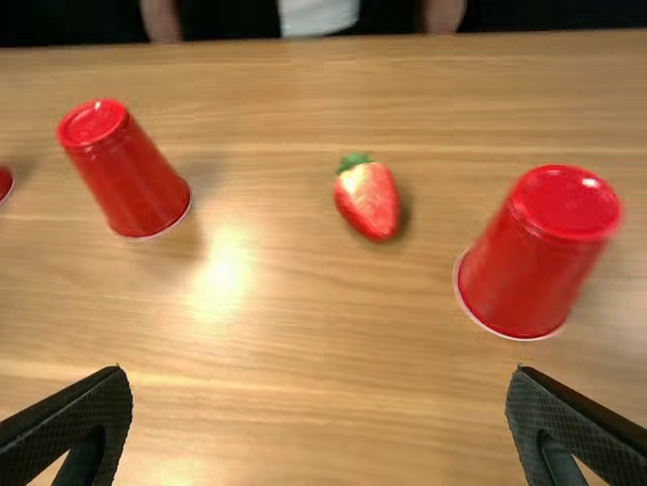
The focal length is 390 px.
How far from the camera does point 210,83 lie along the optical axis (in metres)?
0.553

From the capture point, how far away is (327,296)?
35.0cm

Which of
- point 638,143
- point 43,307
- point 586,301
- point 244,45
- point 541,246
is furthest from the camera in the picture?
point 244,45

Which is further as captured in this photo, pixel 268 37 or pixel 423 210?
pixel 268 37

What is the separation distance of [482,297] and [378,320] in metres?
0.085

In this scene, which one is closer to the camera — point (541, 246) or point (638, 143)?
point (541, 246)

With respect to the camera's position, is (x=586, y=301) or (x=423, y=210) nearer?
(x=586, y=301)

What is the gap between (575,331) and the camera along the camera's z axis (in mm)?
309

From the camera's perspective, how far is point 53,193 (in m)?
0.462

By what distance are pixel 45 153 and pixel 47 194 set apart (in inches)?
3.17

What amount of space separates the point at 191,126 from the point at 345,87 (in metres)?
0.206

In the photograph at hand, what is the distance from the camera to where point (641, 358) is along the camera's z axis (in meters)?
0.292

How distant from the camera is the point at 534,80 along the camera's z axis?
48.2 centimetres

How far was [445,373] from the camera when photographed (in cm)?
30.2

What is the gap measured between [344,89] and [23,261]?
422 mm

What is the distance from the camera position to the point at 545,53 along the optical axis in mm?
509

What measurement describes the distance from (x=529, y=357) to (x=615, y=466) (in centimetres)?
27.4

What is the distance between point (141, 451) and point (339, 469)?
150 mm

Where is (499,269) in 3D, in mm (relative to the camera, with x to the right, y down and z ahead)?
(129, 18, 277)

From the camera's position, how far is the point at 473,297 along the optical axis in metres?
0.318

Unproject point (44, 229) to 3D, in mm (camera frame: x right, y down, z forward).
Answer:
(-303, -17, 432)

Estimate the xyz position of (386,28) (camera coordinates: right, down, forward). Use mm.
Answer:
(107, -332, 598)

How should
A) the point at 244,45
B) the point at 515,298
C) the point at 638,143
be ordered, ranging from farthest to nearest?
1. the point at 244,45
2. the point at 638,143
3. the point at 515,298
